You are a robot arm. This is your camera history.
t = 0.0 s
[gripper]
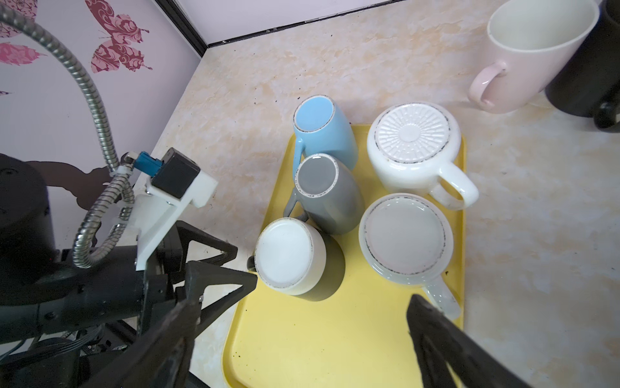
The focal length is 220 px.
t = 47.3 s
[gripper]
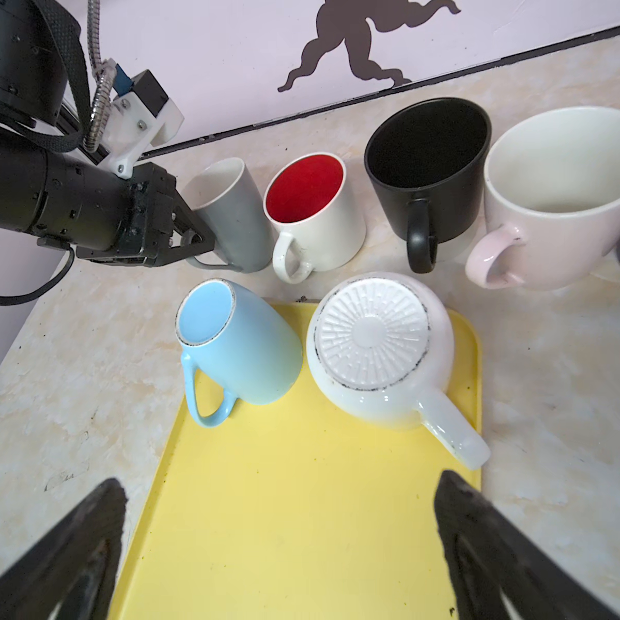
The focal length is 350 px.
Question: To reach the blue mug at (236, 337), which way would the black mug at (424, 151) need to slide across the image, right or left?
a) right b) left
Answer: b

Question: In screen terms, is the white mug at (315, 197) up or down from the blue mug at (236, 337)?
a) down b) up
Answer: b

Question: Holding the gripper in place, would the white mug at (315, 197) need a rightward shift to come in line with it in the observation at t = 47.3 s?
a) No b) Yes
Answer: a

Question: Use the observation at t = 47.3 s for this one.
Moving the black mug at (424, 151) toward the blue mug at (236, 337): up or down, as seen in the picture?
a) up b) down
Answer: b

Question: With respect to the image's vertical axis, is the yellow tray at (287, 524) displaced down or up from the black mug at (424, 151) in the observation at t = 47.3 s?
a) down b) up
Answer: a

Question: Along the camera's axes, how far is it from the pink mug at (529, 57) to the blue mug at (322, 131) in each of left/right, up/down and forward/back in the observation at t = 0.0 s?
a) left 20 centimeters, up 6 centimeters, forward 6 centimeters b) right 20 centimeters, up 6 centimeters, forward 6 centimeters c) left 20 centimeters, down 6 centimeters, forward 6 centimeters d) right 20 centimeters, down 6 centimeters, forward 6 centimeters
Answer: c

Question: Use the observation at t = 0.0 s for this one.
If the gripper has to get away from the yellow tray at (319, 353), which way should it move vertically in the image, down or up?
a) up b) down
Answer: a

